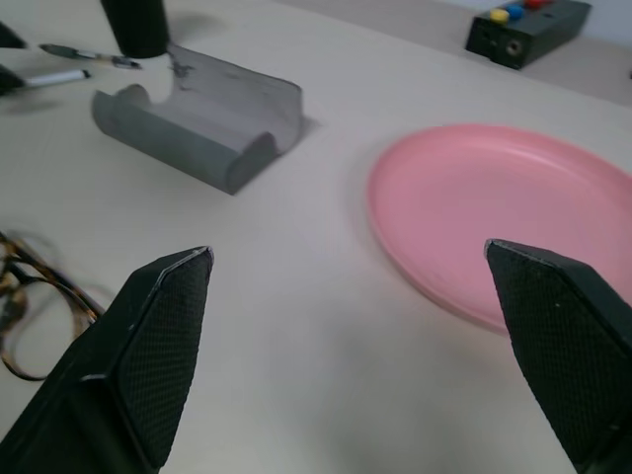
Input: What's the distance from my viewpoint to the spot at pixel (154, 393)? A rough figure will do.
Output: I'd say 7 centimetres.
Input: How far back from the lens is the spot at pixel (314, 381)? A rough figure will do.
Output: About 19 centimetres.
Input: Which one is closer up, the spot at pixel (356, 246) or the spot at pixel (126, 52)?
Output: The nearer one is the spot at pixel (356, 246).
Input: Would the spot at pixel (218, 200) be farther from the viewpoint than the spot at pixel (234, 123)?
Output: No
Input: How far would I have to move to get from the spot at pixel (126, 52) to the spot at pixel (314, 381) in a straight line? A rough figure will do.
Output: My estimate is 43 centimetres.
